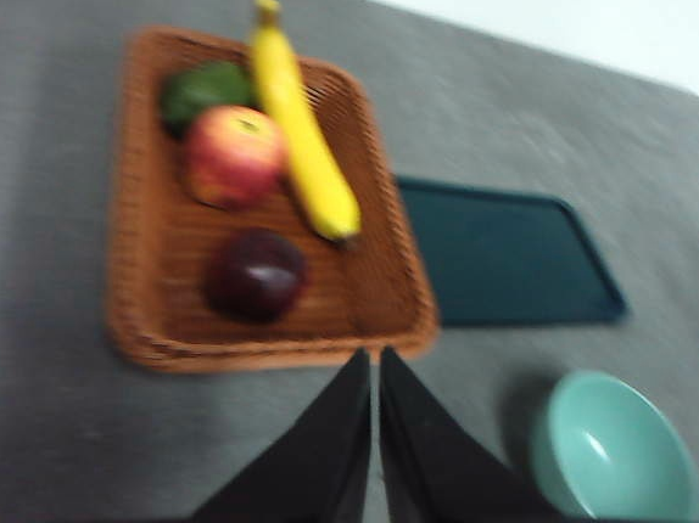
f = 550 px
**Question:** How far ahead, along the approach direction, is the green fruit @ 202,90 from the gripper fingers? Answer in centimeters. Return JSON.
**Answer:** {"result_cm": 31.3}

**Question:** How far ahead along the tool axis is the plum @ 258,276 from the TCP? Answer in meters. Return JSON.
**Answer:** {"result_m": 0.187}

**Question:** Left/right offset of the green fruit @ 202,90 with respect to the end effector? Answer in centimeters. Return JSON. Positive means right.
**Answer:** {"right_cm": -12.8}

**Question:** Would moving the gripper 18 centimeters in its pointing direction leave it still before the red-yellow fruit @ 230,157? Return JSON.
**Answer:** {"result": true}

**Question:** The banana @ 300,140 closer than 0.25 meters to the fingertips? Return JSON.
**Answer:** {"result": false}

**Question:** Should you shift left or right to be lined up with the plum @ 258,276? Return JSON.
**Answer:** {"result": "left"}

